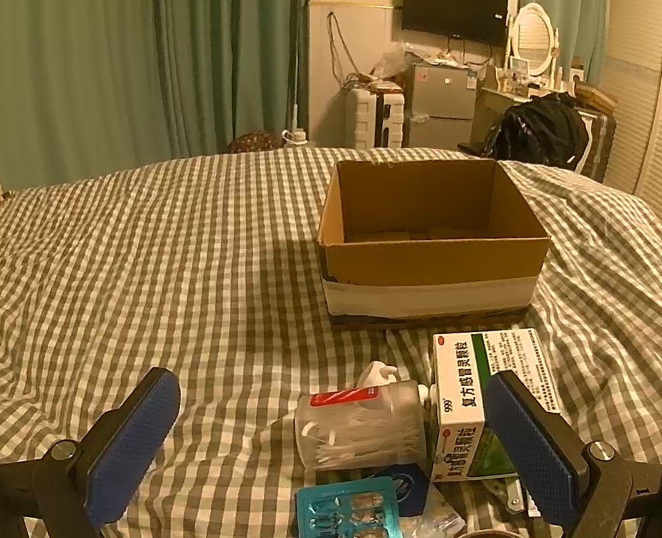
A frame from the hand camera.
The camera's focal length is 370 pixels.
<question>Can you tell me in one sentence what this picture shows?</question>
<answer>A two-fingered gripper with blue pads is held over a checked bedspread where an open, empty-looking box sits behind a medicine box, a container of cotton swabs and other small items.</answer>
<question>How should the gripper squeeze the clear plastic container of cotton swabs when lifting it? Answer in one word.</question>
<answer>Gently</answer>
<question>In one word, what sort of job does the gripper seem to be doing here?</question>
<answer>Packing</answer>
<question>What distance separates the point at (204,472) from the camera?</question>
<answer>24.2 cm</answer>
